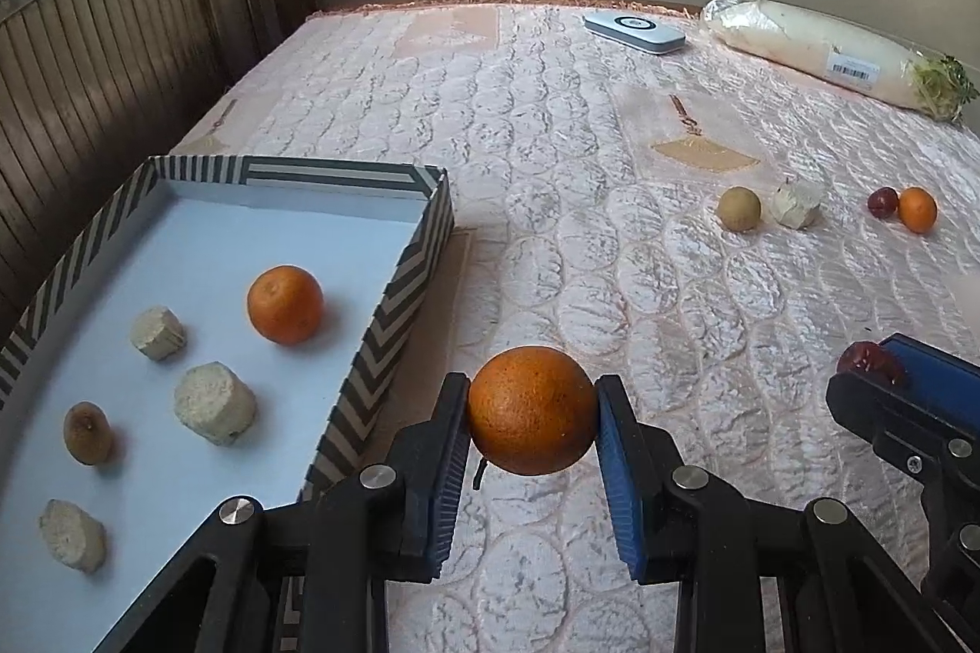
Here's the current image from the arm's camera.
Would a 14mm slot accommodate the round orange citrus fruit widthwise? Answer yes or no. no
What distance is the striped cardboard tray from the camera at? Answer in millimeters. 169mm
